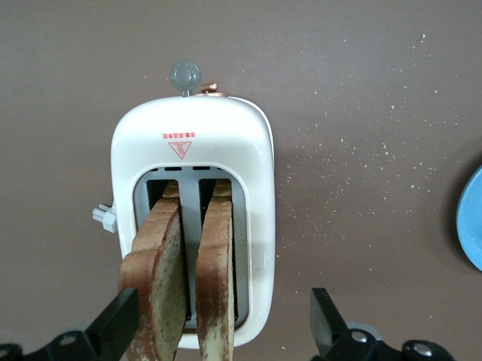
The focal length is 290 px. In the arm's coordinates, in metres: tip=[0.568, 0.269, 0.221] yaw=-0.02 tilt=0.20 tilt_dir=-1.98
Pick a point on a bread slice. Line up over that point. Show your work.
Bread slice: pixel (215, 289)
Spot straight below the gripper: (225, 294)
Error right in the picture ≈ -0.006 m
Error up in the picture ≈ 0.004 m
Picture right, in the arm's axes = (cos(yaw), sin(yaw)) = (cos(-0.02), sin(-0.02)) = (1.000, -0.020)
Picture up, in the arm's axes = (-sin(yaw), cos(yaw)) = (0.020, 1.000)
Move = error right · picture right + error up · picture up = -0.006 · (1.000, -0.020) + 0.004 · (0.020, 1.000) = (-0.006, 0.004) m
New position = tip + move = (0.568, 0.269) + (-0.006, 0.004) = (0.562, 0.273) m
Distance to move = √((-0.006)² + 0.004²) = 0.007 m
Already lined up (within 0.02 m)? 0.007 < 0.02, so yes
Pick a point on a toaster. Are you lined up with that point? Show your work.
Toaster: pixel (191, 139)
Spot straight below the gripper: (225, 294)
Error right in the picture ≈ -0.032 m
Error up in the picture ≈ 0.078 m
Picture right, in the arm's axes = (cos(yaw), sin(yaw)) = (cos(-0.02), sin(-0.02)) = (1.000, -0.020)
Picture up, in the arm's axes = (-sin(yaw), cos(yaw)) = (0.020, 1.000)
Move = error right · picture right + error up · picture up = -0.032 · (1.000, -0.020) + 0.078 · (0.020, 1.000) = (-0.030, 0.079) m
New position = tip + move = (0.568, 0.269) + (-0.030, 0.079) = (0.538, 0.348) m
Distance to move = √((-0.030)² + 0.079²) = 0.085 m
Lined up (within 0.02 m)? 0.085 ≥ 0.02, so no
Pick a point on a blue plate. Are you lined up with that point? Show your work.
Blue plate: pixel (469, 210)
Spot straight below the gripper: (225, 294)
Error right in the picture ≈ 0.278 m
Error up in the picture ≈ -0.031 m (as if seen from straight overhead; perspective puts the point's pixel above the landing spot)
Picture right, in the arm's axes = (cos(yaw), sin(yaw)) = (cos(-0.02), sin(-0.02)) = (1.000, -0.020)
Picture up, in the arm's axes = (-sin(yaw), cos(yaw)) = (0.020, 1.000)
Move = error right · picture right + error up · picture up = 0.278 · (1.000, -0.020) + (-0.031) · (0.020, 1.000) = (0.277, -0.037) m
New position = tip + move = (0.568, 0.269) + (0.277, -0.037) = (0.845, 0.232) m
Distance to move = √(0.277² + (-0.037)²) = 0.279 m
Lined up (within 0.02 m)? 0.279 ≥ 0.02, so no
